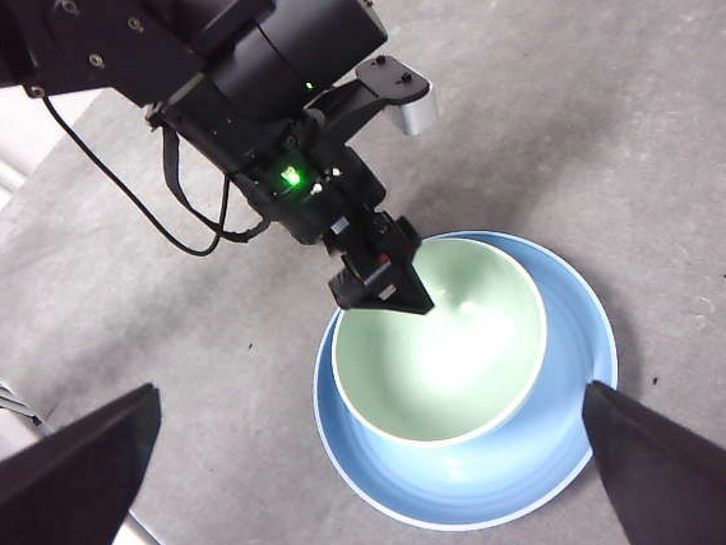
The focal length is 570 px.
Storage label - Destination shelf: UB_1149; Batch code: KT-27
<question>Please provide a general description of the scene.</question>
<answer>A pale green bowl rests in a wider blue dish on a grey surface. A black robotic arm with a glowing green light reaches over the bowl from the upper left. Dark gripper fingers are visible at the lower left and right edges of the photo.</answer>
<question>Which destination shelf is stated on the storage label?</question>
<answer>The destination shelf is UB_1149.</answer>
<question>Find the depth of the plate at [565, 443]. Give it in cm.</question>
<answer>33.5 cm.</answer>
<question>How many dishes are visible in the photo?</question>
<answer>Two dishes</answer>
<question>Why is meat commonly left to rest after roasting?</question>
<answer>Resting helps the meat to retain its juices when it is sliced.</answer>
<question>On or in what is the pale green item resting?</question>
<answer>A blue dish</answer>
